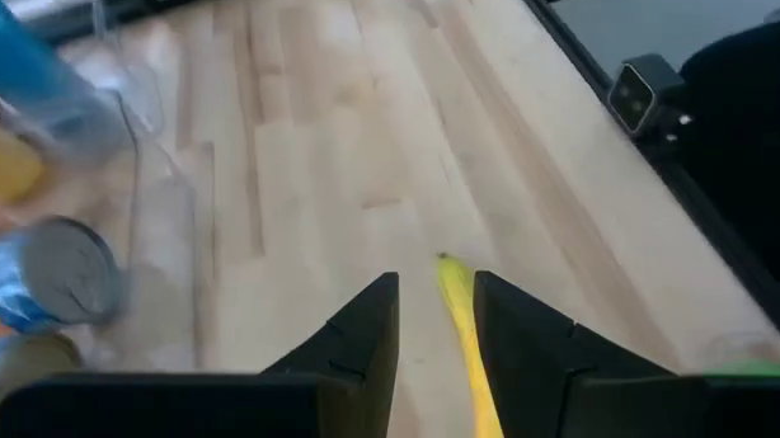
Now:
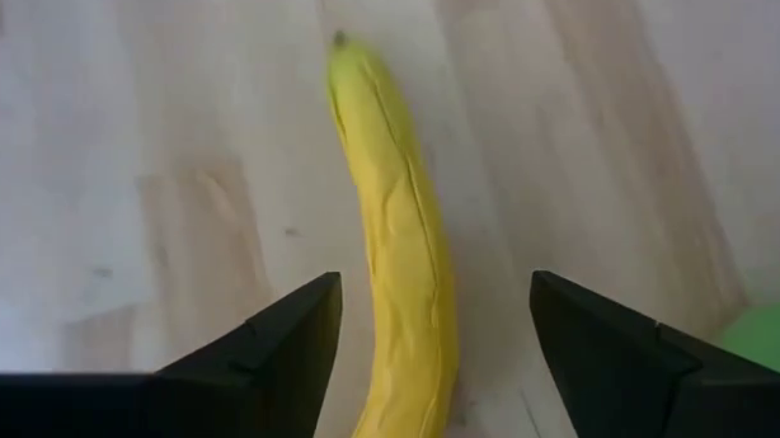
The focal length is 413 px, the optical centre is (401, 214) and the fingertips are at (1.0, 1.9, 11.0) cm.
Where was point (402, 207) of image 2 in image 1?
[475, 332]
